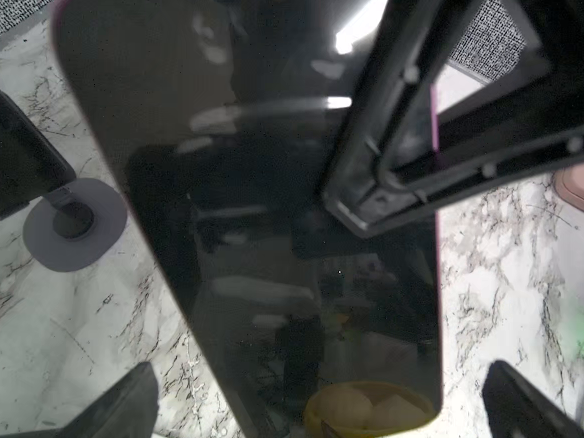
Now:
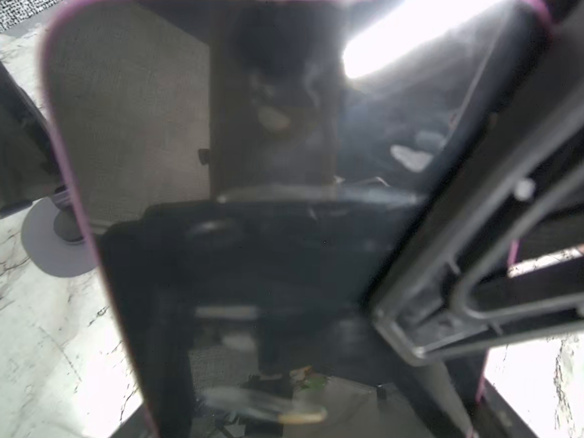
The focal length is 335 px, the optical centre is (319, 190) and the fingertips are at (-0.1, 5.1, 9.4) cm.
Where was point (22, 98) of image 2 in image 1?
[7, 104]
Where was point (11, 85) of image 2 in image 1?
out of view
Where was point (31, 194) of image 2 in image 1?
[28, 195]
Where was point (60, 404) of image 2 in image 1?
[77, 386]
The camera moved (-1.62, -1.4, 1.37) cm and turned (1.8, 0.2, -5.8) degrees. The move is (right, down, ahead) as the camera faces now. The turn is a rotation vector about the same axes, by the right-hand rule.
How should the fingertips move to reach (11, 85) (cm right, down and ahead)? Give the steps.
In image 1: out of view, so can't triangulate
Depth by eye ≈ 20.3 cm
Right of the camera ≈ -18.8 cm
Down from the camera ≈ -6.0 cm
Offset = (right, down, depth) - fingertips = (-18.8, -6.0, 20.3) - (-0.1, 5.1, 9.4) = (-18.7, -11.1, 10.9) cm
Would the fingertips close on that exact spot? no
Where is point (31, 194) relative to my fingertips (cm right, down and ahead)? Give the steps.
In image 1: (28, 195)
Lens distortion: small
With the camera's turn undone = (28, 195) rotated by (-1.8, -0.2, 5.8) degrees = (27, 176)
Shift in y = 176 - 194 = -18 px
Pixels from centre = 176 - 190 = -14 px
Depth = (focal length × move down - pixels from centre × move ahead) / shift = (335 × (-1.4) - (-14) × 1.37) / (-18) = (-469 - (-19.18)) / (-18) = -449.82 / (-18) = 25.0 cm
Right of the camera = (x - centre x) × depth / focal length = (31 - 319) × 25.0 / 335 = -21.5 cm
Down from the camera = (y - centre y) × depth / focal length = (194 - 190) × 25.0 / 335 = 0.3 cm
Offset = (right, down, depth) - fingertips = (-21.5, 0.3, 25.0) - (-0.1, 5.1, 9.4) = (-21.4, -4.8, 15.6) cm
Would the fingertips close on that exact spot? no
